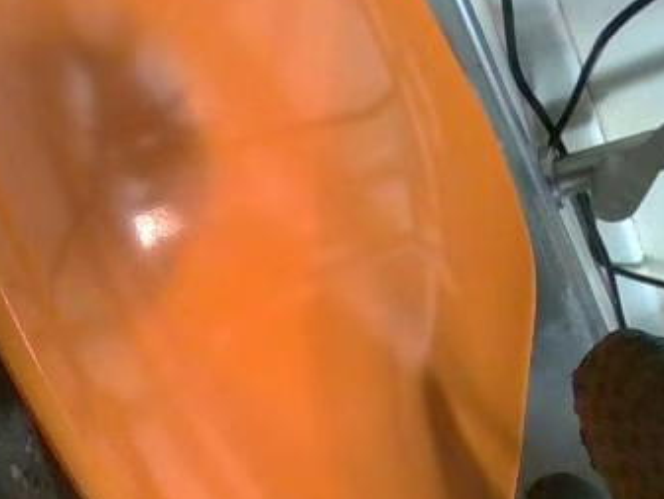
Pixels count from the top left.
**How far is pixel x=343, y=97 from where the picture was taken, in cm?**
21.9

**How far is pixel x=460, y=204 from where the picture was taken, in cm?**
24.6

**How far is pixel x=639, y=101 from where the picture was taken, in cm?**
55.5

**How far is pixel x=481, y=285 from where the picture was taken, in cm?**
23.9

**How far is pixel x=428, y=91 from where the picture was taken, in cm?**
24.8

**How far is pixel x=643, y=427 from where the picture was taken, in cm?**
8.9

